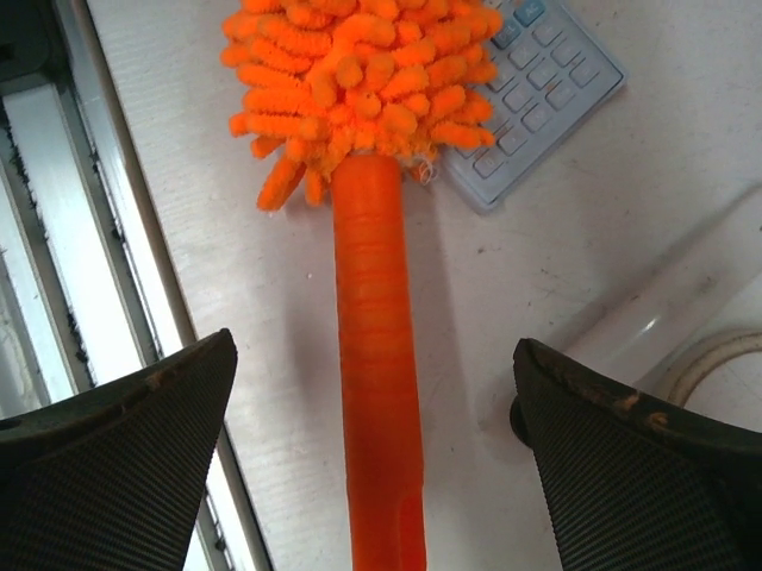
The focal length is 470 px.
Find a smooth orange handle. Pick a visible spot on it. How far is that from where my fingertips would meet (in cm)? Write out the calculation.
Where the fingertips would meet: at (374, 345), depth ~ 14.9 cm
Smooth orange handle: at (379, 357), depth ~ 14.3 cm
Ahead = object depth - fingertip depth = 14.3 - 14.9 = -0.6 cm
Right of the fingertips ~ 0.1 cm
Down from the fingertips ~ 0.3 cm
Distance = sqrt(ahead**2 + right**2 + down**2) = sqrt((-0.6)**2 + 0.1**2 + 0.3**2) = 0.7 cm
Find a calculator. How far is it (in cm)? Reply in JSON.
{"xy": [542, 95], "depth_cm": 18.2}
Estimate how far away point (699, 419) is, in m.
0.085
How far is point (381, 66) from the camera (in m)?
0.139
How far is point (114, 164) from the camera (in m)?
0.192
